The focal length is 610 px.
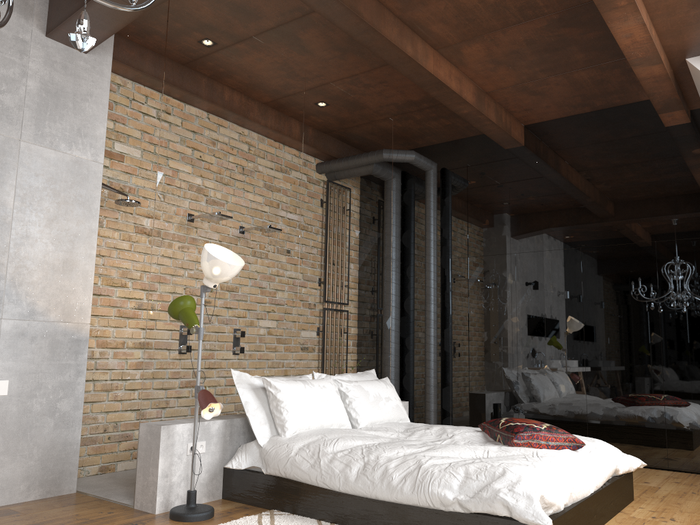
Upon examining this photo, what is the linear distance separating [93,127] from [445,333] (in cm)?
410

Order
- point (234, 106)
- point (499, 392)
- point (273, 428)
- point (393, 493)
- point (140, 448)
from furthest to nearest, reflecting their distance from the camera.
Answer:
point (499, 392), point (234, 106), point (273, 428), point (140, 448), point (393, 493)

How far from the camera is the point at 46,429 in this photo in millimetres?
3850

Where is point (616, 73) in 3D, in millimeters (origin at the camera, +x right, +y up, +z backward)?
(2293, 1624, -5208)

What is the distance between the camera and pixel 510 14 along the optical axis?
4336mm

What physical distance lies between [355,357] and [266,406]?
165 cm

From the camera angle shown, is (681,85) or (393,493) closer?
(393,493)

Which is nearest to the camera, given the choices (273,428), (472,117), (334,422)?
(273,428)

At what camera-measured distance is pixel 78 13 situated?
151 inches

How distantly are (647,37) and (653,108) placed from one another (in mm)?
1846

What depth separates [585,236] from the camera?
19.3 feet

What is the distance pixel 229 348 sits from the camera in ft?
14.1

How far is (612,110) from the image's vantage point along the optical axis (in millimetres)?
5905

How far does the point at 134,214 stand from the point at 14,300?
1.41 m

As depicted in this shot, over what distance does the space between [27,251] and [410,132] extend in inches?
164

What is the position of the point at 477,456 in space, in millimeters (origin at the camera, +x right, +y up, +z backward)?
(718, -1091, -3413)

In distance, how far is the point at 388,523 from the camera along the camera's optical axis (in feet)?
10.3

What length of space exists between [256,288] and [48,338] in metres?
1.43

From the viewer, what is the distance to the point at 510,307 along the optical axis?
246 inches

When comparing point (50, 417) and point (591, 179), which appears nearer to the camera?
point (50, 417)

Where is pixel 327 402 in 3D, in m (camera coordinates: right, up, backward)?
(-0.16, -0.96, -4.18)

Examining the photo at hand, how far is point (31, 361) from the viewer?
3.80 meters
